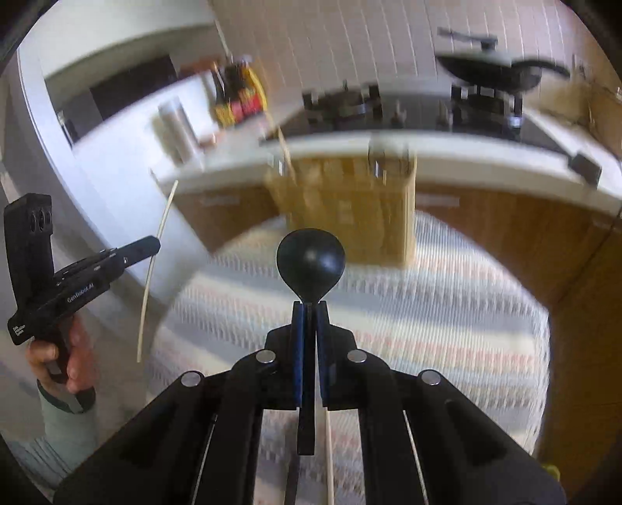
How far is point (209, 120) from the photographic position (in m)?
0.737

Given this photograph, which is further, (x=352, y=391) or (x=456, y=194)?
(x=456, y=194)

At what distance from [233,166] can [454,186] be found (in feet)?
1.416

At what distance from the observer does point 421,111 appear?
0.452 meters

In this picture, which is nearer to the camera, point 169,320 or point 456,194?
point 456,194

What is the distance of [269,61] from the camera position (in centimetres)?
74.0

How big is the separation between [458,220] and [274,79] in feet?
2.925

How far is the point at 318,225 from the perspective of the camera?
12.46 inches

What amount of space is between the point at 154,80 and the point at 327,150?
1.033 m

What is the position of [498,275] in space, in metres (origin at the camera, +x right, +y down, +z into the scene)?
(0.266, 0.032, 0.257)

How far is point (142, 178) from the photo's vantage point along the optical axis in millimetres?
549

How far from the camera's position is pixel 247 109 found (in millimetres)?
767

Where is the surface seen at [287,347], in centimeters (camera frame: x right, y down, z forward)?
(-0.8, 3.5, 8.2)

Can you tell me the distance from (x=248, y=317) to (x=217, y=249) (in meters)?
0.521

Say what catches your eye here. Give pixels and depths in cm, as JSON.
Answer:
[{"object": "black spoon", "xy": [311, 258], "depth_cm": 12.0}]

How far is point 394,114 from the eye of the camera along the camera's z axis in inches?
15.87

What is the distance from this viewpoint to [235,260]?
0.434 metres

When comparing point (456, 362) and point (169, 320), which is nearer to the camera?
point (456, 362)
